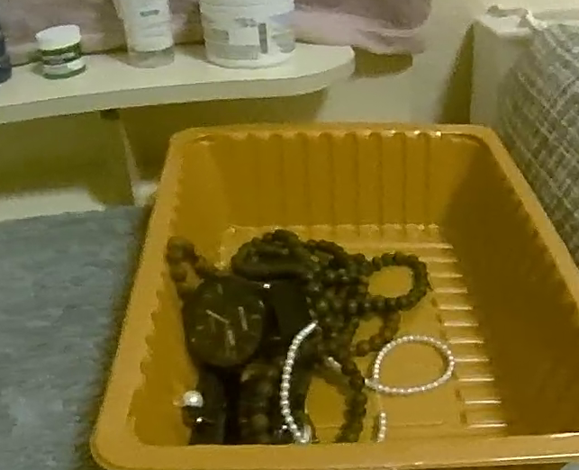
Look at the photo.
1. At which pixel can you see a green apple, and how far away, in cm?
I don't see the green apple anywhere in the frame.
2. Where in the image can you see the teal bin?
This image doesn't seem to have a teal bin in it.
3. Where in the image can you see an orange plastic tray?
575,327
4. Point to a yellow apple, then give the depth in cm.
I can't see the yellow apple here.
